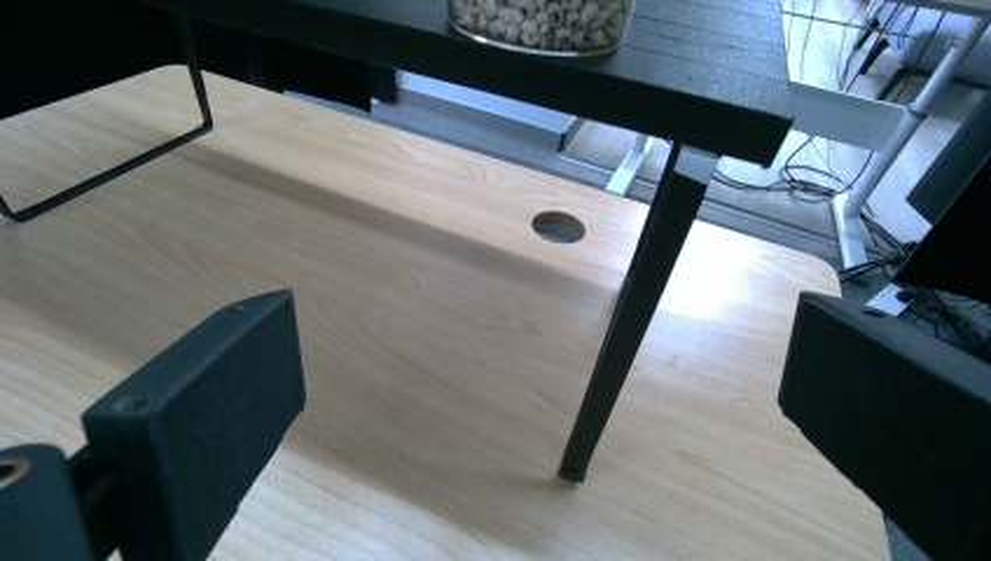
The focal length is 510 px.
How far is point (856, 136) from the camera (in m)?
1.578
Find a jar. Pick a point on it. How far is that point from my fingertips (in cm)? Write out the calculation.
Where the fingertips would meet: pixel (534, 318), depth ~ 11.2 cm
Jar: pixel (559, 29), depth ~ 15.6 cm
Ahead = object depth - fingertip depth = 15.6 - 11.2 = 4.4 cm
Right of the fingertips ~ 1.2 cm
Down from the fingertips ~ -8.6 cm
Total distance = sqrt(ahead**2 + right**2 + down**2) = sqrt(4.4**2 + 1.2**2 + (-8.6)**2) = 9.7 cm
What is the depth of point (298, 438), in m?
0.287
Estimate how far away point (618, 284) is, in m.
0.416
